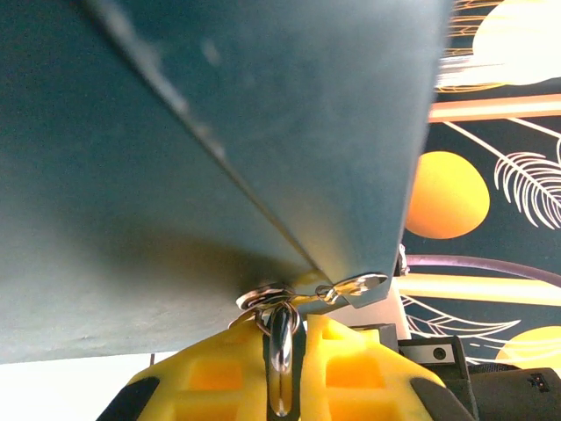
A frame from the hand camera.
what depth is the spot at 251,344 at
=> 77 millimetres
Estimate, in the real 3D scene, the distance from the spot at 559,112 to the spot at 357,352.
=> 800 millimetres
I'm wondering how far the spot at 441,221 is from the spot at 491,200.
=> 98 millimetres
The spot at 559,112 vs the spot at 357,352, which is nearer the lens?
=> the spot at 357,352
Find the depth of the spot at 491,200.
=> 657 millimetres
